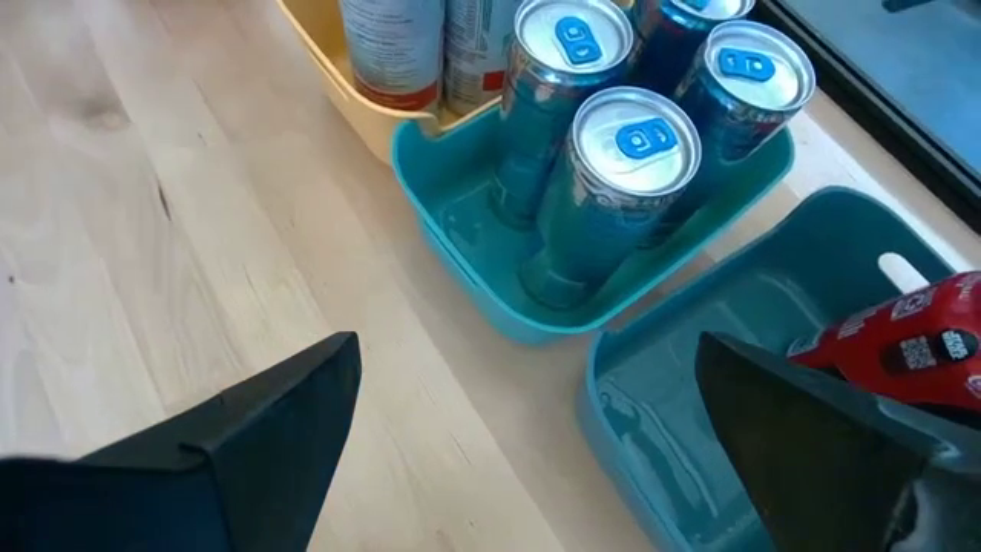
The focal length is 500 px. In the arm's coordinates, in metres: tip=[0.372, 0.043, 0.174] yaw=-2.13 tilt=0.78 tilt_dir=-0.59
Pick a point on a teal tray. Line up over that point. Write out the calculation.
Teal tray: at (445, 163)
Spot straight below the gripper: (496, 442)
Gap right in the picture ≈ -0.033 m
Gap up in the picture ≈ 0.159 m
Picture right, in the arm's axes = (cos(yaw), sin(yaw)) = (cos(-2.13), sin(-2.13)) = (-0.531, -0.848)
Picture up, in the arm's axes = (-sin(yaw), cos(yaw)) = (0.848, -0.531)
Move = gap right * picture right + gap up * picture up = -0.033 * (-0.531, -0.848) + 0.159 * (0.848, -0.531) = (0.152, -0.056) m
Goal = tip + move = (0.372, 0.043) + (0.152, -0.056) = (0.524, -0.013) m
Length of the move = sqrt(0.152^2 + (-0.056)^2) = 0.162 m
Lined up before moving (within 0.02 m)? 0.162 >= 0.02, so no
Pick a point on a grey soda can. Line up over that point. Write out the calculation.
Grey soda can: at (624, 169)
Spot straight below the gripper: (496, 442)
Gap right in the picture ≈ 0.041 m
Gap up in the picture ≈ 0.085 m
Picture right, in the arm's axes = (cos(yaw), sin(yaw)) = (cos(-2.13), sin(-2.13)) = (-0.531, -0.848)
Picture up, in the arm's axes = (-sin(yaw), cos(yaw)) = (0.848, -0.531)
Move = gap right * picture right + gap up * picture up = 0.041 * (-0.531, -0.848) + 0.085 * (0.848, -0.531) = (0.050, -0.080) m
Goal = tip + move = (0.372, 0.043) + (0.050, -0.080) = (0.422, -0.037) m
Length of the move = sqrt(0.050^2 + (-0.080)^2) = 0.094 m
Lined up before moving (within 0.02 m)? 0.094 >= 0.02, so no
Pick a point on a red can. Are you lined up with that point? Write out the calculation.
Red can: at (900, 350)
Spot straight below the gripper: (496, 442)
Gap right in the picture ≈ 0.180 m
Gap up in the picture ≈ 0.033 m
Picture right, in the arm's axes = (cos(yaw), sin(yaw)) = (cos(-2.13), sin(-2.13)) = (-0.531, -0.848)
Picture up, in the arm's axes = (-sin(yaw), cos(yaw)) = (0.848, -0.531)
Move = gap right * picture right + gap up * picture up = 0.180 * (-0.531, -0.848) + 0.033 * (0.848, -0.531) = (-0.068, -0.170) m
Goal = tip + move = (0.372, 0.043) + (-0.068, -0.170) = (0.304, -0.127) m
Length of the move = sqrt((-0.068)^2 + (-0.170)^2) = 0.183 m
Lined up (within 0.02 m)? 0.183 >= 0.02, so no
